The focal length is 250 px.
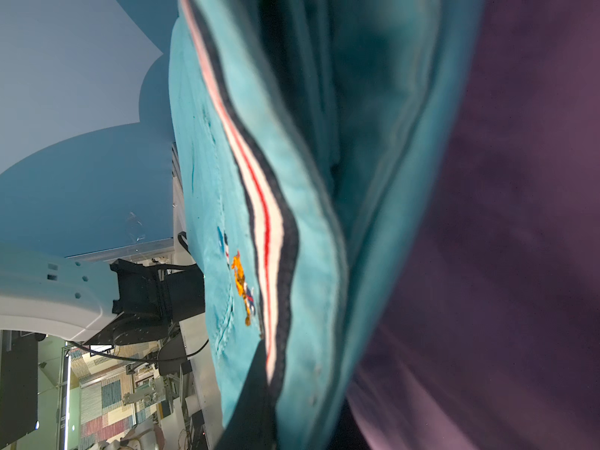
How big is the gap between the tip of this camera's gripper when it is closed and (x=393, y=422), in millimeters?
63

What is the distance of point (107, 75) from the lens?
379 mm

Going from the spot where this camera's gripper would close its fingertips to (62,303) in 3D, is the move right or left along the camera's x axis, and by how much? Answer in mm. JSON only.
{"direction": "left", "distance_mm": 238}

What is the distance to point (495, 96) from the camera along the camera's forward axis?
2.80 inches

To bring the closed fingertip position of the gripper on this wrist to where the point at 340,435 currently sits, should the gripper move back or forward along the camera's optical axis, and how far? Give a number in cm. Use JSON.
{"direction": "back", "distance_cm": 3.9}

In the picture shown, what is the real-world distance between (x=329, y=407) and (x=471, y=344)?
0.058 meters

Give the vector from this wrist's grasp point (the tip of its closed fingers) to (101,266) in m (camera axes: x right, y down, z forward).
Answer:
(-0.243, -0.001, 0.197)

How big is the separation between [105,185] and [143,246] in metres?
0.186

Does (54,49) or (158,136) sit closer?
(54,49)

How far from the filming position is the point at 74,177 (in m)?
0.456

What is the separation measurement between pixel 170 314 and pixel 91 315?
88 millimetres

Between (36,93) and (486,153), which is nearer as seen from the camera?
(486,153)

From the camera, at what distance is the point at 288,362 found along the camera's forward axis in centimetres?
7.1

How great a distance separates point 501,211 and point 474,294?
0.087 ft

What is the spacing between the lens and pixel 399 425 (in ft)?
0.391

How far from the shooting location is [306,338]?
0.070 m

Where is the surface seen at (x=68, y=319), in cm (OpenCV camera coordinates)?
(-24.2, 9.2, 24.5)

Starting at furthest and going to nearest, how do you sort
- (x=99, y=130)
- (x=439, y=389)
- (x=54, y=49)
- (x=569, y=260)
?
(x=99, y=130) > (x=54, y=49) > (x=439, y=389) > (x=569, y=260)

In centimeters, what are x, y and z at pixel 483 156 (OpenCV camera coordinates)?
(5.2, -1.8, 7.6)

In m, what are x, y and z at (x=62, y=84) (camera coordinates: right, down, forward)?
(-0.373, -0.206, 0.359)

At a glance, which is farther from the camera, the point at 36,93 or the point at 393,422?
the point at 36,93

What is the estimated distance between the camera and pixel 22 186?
1.386 ft

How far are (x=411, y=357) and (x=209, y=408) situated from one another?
65.8 centimetres

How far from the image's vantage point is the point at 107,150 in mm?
454

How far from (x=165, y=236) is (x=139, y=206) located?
0.393 feet

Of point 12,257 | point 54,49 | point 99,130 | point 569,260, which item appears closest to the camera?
point 569,260

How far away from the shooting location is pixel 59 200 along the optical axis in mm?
468
